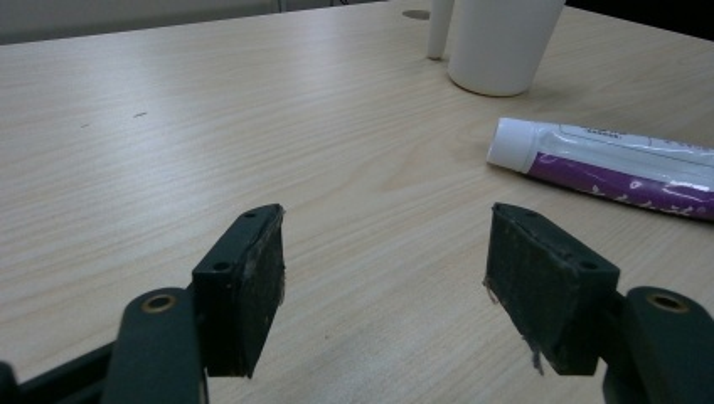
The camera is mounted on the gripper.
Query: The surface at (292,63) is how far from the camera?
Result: 32.8 centimetres
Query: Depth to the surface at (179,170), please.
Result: 20.1 centimetres
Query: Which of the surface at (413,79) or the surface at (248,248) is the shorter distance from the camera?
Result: the surface at (248,248)
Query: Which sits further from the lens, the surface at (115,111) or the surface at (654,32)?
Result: the surface at (654,32)
